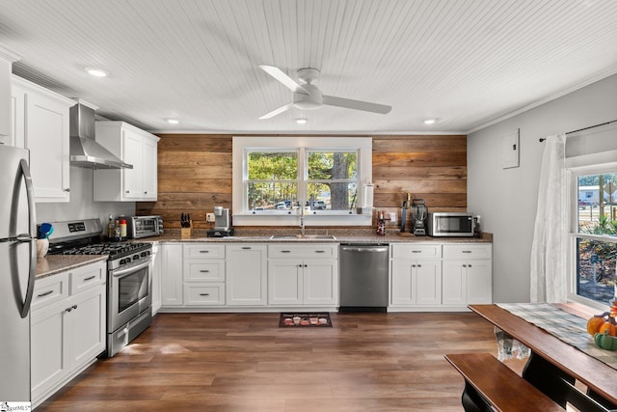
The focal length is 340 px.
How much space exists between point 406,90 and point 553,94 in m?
1.36

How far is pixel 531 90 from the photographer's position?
3018mm

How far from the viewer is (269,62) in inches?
95.3

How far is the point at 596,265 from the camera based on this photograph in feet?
9.29

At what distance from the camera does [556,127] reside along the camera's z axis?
10.3ft

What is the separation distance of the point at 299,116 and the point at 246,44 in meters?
1.79

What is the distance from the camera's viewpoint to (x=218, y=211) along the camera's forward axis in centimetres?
451

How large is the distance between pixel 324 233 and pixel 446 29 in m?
3.21

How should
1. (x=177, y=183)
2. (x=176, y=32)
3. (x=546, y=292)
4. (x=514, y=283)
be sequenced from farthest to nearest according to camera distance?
(x=177, y=183), (x=514, y=283), (x=546, y=292), (x=176, y=32)

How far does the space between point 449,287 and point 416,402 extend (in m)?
2.23

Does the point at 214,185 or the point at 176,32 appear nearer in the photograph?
the point at 176,32

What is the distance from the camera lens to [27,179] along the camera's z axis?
2.00 metres

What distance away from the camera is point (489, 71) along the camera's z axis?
262 centimetres

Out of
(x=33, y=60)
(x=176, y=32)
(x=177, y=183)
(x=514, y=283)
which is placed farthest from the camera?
(x=177, y=183)

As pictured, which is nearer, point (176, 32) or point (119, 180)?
point (176, 32)

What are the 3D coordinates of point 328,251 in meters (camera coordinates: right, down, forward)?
(0.25, 0.56, 4.22)

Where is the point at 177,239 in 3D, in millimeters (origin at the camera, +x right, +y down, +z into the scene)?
(-1617, 418, 4203)

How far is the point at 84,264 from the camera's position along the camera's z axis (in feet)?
8.65

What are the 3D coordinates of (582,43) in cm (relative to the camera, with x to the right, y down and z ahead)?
(172, -102, 213)

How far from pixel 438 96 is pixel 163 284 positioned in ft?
12.3

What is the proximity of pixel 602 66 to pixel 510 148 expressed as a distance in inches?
54.9

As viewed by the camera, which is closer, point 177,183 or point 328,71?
point 328,71

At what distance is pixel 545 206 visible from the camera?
315cm
